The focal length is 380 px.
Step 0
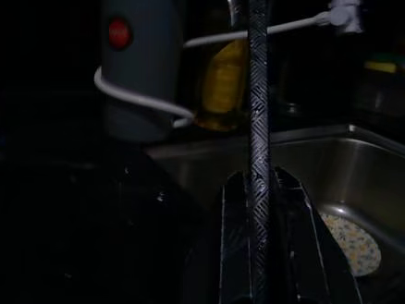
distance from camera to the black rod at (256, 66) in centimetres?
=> 10.5 cm
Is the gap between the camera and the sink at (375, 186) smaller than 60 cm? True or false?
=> false
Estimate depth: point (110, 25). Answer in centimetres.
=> 50.0 cm
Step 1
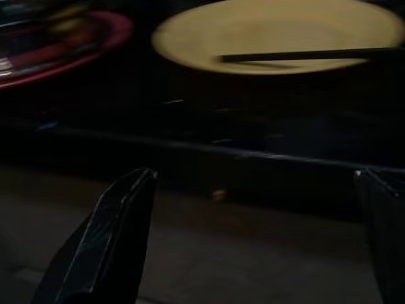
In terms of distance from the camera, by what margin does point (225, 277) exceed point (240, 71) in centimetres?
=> 6.8 cm
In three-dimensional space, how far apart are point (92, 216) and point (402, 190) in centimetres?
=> 7.1 cm
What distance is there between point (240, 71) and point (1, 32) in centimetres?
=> 18.9 cm
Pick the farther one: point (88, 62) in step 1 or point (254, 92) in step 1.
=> point (88, 62) in step 1
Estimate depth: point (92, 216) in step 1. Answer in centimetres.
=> 8.3 cm
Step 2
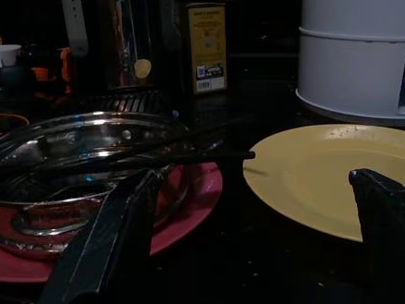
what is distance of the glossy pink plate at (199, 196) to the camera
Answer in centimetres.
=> 29.9 cm
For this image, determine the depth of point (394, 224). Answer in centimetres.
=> 8.2 cm
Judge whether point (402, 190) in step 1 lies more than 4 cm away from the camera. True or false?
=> true
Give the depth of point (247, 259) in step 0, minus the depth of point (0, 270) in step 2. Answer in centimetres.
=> -16.2 cm
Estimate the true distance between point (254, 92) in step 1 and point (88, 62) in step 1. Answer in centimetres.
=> 16.8 cm
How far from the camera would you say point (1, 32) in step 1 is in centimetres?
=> 30.0 cm
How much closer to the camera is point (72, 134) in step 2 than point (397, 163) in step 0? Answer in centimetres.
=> 37.2 cm
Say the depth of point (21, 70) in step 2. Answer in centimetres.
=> 53.9 cm
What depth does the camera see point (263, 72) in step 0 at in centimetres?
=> 10.4 cm
